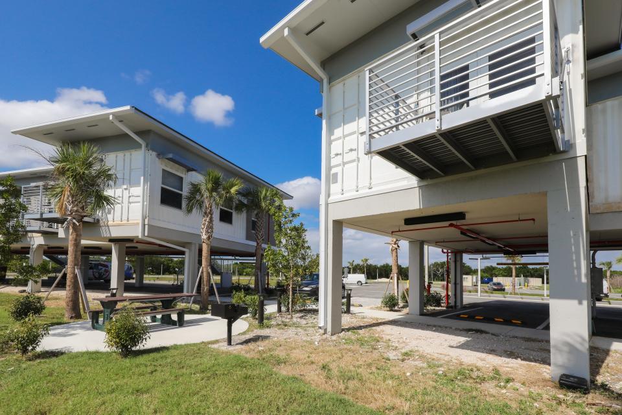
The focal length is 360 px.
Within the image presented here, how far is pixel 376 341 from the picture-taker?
8.81 metres

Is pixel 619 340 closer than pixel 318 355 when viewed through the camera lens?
No

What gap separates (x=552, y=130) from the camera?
5.40 meters

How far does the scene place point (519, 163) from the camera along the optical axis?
6.48 m

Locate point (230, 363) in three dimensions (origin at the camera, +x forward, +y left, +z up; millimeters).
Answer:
(6414, 1434, -2792)

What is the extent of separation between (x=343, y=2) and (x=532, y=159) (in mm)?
5608

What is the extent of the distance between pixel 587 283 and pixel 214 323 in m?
9.64

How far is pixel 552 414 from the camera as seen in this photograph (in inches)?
177

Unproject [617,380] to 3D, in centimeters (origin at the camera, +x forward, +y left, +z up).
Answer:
(598, -511, -288)

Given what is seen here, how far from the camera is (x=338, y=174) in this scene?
10023 millimetres

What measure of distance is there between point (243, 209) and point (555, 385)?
1941 centimetres

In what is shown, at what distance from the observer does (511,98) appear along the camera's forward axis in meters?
4.95

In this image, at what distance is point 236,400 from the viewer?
483 cm

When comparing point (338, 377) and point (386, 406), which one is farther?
point (338, 377)

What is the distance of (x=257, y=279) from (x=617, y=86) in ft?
63.2

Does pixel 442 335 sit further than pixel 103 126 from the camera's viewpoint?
No

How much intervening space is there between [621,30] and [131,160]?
1831 cm

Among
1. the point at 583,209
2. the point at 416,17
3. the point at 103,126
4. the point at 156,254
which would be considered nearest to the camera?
the point at 583,209

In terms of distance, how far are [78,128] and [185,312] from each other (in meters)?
10.3

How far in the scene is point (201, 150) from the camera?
1962 centimetres

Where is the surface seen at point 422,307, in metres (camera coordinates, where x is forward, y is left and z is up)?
(14.03, -4.38, -3.90)

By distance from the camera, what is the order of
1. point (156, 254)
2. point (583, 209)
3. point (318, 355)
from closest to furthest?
point (583, 209)
point (318, 355)
point (156, 254)

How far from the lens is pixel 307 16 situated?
8828mm
